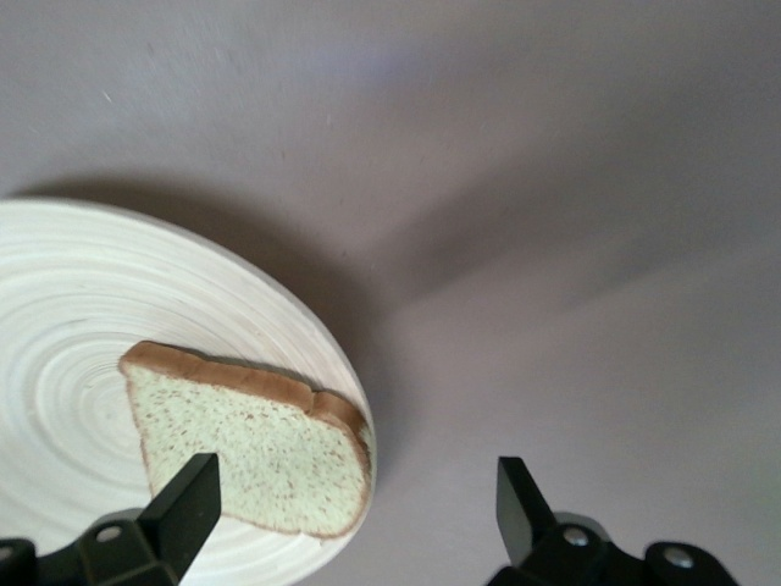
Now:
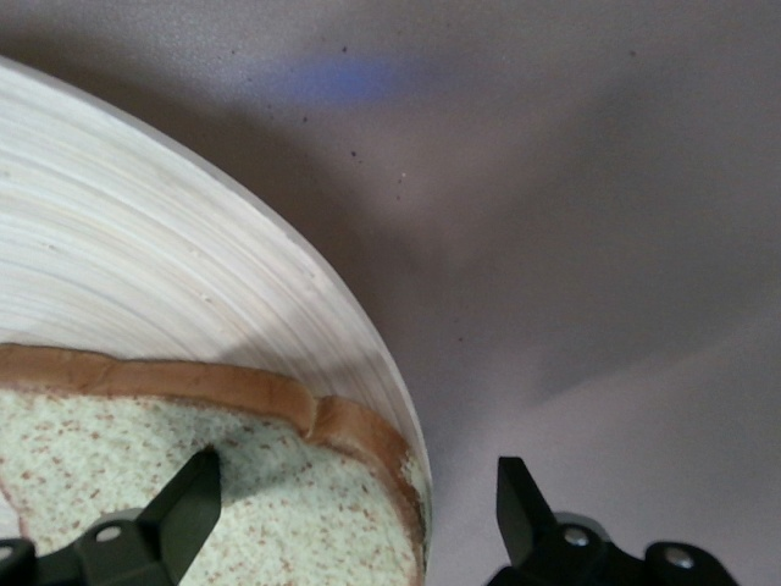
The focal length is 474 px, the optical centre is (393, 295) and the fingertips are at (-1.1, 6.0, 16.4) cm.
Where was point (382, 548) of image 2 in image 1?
[346, 476]
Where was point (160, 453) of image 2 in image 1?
[222, 416]
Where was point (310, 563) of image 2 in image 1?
[305, 484]
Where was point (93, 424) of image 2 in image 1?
[188, 395]
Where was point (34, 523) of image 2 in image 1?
[149, 443]
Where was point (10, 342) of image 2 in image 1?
[149, 340]
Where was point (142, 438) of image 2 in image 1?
[213, 407]
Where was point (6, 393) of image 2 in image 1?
[146, 371]
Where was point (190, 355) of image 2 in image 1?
[244, 359]
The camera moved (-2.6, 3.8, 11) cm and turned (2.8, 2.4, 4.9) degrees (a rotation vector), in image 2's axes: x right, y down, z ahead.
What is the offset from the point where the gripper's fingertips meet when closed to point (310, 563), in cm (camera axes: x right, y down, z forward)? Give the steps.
In image 1: (305, 484)
Lens distortion: small
Corrected for the turn = (305, 484) rotated by (-2.8, -2.4, -4.9) degrees = (300, 521)
Disparity in y = 521 - 563 = -42 px
Pixels from centre = 521 - 295 = 226 px
Depth = (focal length · move down - pixels from centre · move ahead) / disparity = (474 · 3.8 - 226 · 11) / (-42) = (1801.2 - 2486) / (-42) = -684.8 / (-42) = 16.3 cm
Right of the camera = (x - centre x) · depth / focal length = (310 - 393) · 16.3 / 474 = -2.9 cm
Down from the camera = (y - centre y) · depth / focal length = (563 - 295) · 16.3 / 474 = 9.2 cm
From the fingertips = (right, down, depth) - fingertips = (-2.9, 9.2, 16.3) - (-1.1, 6.0, 16.4) = (-1.8, 3.2, -0.1) cm
Between the fingers? no
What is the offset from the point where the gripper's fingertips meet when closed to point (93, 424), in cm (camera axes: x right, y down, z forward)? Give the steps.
In image 1: (188, 395)
Lens distortion: small
Corrected for the turn = (188, 395) rotated by (-2.8, -2.4, -4.9) degrees = (172, 440)
Disparity in x = 172 - 93 = 79 px
Pixels from centre = 172 - 393 = -221 px
Depth = (focal length · move right - pixels from centre · move ahead) / disparity = (474 · (-2.6) - (-221) · 11) / 79 = (-1232.4 - (-2431)) / 79 = 1198.6 / 79 = 15.2 cm
Right of the camera ≈ -9.8 cm
Down from the camera ≈ 4.2 cm
From the fingertips = (right, down, depth) - fingertips = (-9.8, 4.2, 15.2) - (-1.1, 6.0, 16.4) = (-8.7, -1.8, -1.2) cm
Between the fingers? no
